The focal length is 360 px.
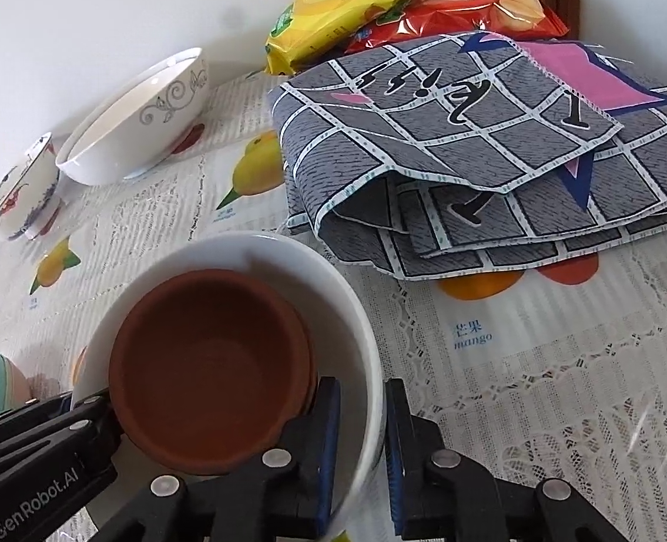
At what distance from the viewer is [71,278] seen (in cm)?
27.1

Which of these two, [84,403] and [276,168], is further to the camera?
[276,168]

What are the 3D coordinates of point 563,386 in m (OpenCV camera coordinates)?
(0.091, 0.045, 0.117)

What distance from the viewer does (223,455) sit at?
103mm

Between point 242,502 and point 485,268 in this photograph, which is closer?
point 242,502

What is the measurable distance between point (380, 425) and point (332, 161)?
0.093 m

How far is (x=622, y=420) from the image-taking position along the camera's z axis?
10.0 centimetres

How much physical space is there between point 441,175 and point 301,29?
251 mm

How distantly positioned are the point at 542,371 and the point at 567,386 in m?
0.013

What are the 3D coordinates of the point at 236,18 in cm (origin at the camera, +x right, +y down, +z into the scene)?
(-12.7, -31.9, 36.3)

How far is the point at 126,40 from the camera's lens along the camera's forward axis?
34.9 centimetres

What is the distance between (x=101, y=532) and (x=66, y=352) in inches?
9.28

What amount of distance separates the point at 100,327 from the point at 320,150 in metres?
0.116

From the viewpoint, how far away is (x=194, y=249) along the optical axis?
13.6 cm

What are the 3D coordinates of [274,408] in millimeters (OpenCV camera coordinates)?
(-20, 45, 113)

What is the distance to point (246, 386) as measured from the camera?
0.394 feet

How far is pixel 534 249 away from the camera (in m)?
0.145

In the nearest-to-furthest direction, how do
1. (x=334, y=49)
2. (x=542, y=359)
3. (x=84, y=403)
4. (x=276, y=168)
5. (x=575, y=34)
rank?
1. (x=84, y=403)
2. (x=542, y=359)
3. (x=276, y=168)
4. (x=334, y=49)
5. (x=575, y=34)

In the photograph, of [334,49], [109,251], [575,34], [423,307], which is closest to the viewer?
[423,307]

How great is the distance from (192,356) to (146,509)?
0.073 metres

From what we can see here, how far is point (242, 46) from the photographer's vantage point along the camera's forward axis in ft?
1.297

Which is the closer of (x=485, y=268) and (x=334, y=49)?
(x=485, y=268)

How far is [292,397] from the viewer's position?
0.360 ft
